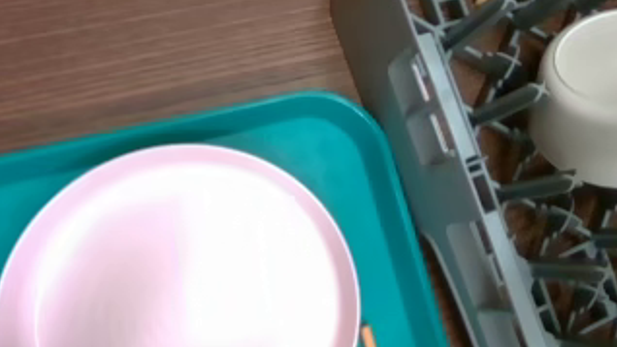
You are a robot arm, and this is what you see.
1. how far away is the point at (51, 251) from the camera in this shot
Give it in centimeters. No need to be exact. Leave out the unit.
36
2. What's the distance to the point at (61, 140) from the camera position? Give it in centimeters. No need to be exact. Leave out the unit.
38
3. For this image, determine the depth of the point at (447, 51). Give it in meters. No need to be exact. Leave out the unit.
0.40
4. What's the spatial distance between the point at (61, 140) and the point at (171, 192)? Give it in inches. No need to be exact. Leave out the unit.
3
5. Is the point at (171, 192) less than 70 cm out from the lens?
Yes.
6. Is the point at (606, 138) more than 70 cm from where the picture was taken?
No.
